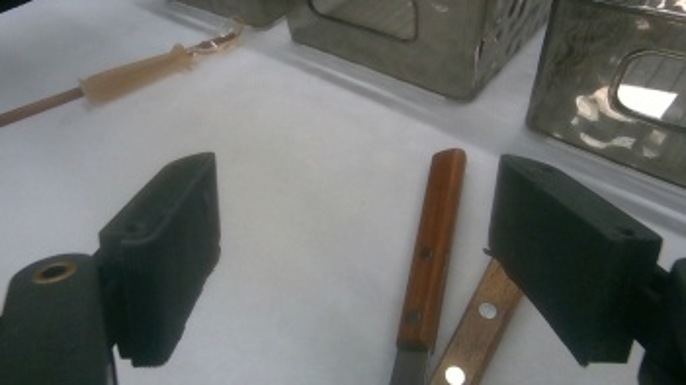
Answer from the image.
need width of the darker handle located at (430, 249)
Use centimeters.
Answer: That'd be about 1.3 centimeters.
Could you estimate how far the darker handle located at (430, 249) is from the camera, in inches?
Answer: 6.8 inches or so.
